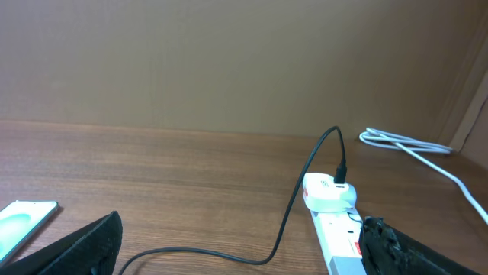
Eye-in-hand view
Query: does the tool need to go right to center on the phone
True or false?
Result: false
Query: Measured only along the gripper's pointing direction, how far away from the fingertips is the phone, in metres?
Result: 0.185 m more.
